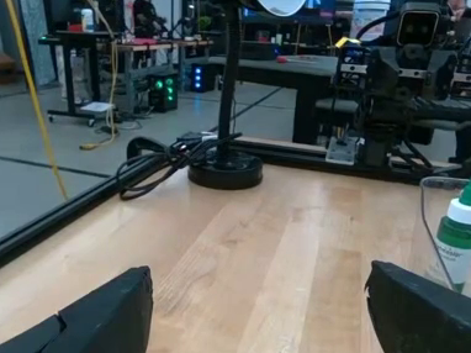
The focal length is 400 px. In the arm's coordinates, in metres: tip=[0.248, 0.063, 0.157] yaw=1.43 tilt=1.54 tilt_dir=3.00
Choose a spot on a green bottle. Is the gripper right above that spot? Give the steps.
Green bottle: pixel (459, 232)
Where the gripper would land: below the picture
Offset right in the picture ≈ 0.209 m
Offset up in the picture ≈ 0.227 m
Picture right, in the arm's axes = (cos(yaw), sin(yaw)) = (cos(1.43), sin(1.43)) = (0.140, 0.990)
Picture up, in the arm's axes = (-sin(yaw), cos(yaw)) = (-0.990, 0.140)
Move = offset right · picture right + offset up · picture up = 0.209 · (0.140, 0.990) + 0.227 · (-0.990, 0.140) = (-0.195, 0.239) m
Goal = tip + move = (0.248, 0.063) + (-0.195, 0.239) = (0.053, 0.302) m
Distance to move = √((-0.195)² + 0.239²) = 0.308 m
Lined up (within 0.02 m)? 0.308 ≥ 0.02, so no
